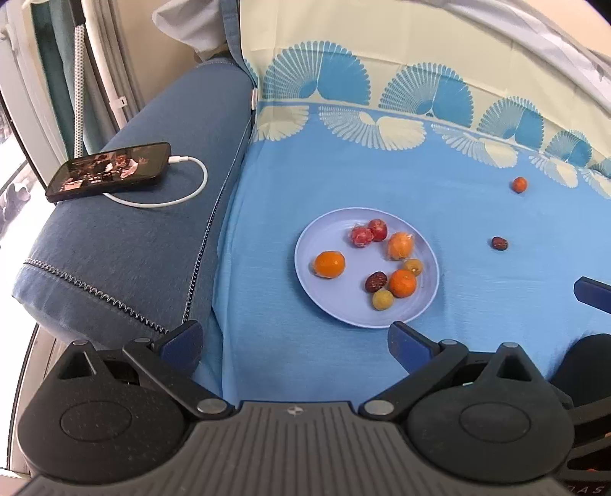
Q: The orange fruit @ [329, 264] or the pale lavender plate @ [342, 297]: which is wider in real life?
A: pale lavender plate
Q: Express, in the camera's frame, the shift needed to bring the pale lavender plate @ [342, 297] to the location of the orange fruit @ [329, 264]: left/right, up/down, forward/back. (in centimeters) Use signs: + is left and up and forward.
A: 1.6, 4.1, 0.3
